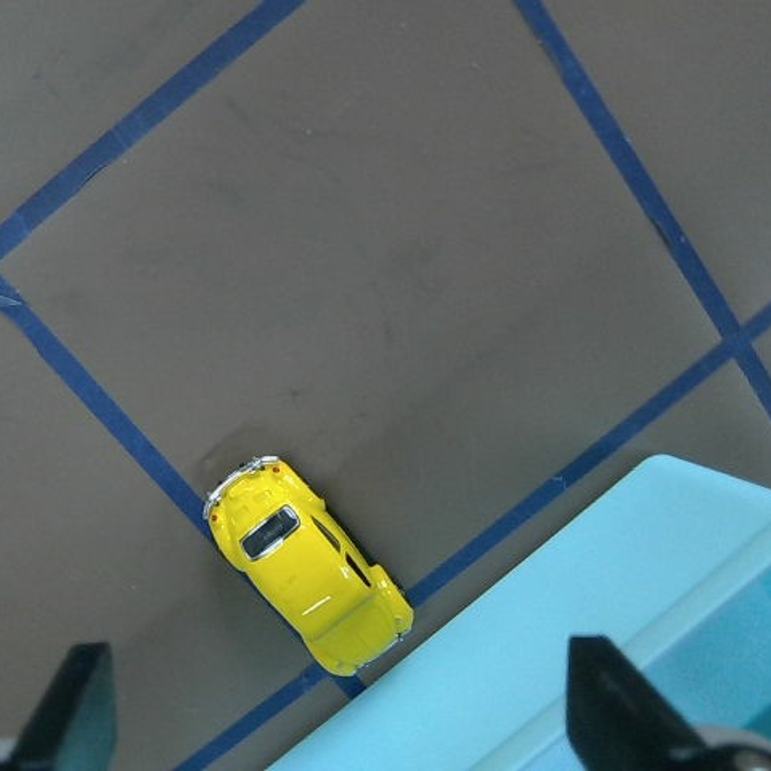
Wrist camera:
0.11 meters wide hole, the yellow beetle car at [273, 529] pass or not
Yes or no? Answer: Yes
What's the depth to the yellow beetle car at [273, 529]? Roughly is fine. Tell me briefly. Answer: Approximately 0.30 meters.
Can you estimate how long the yellow beetle car at [273, 529] is? Roughly is fine. Answer in a sentence. Answer: It measures roughly 0.10 meters.
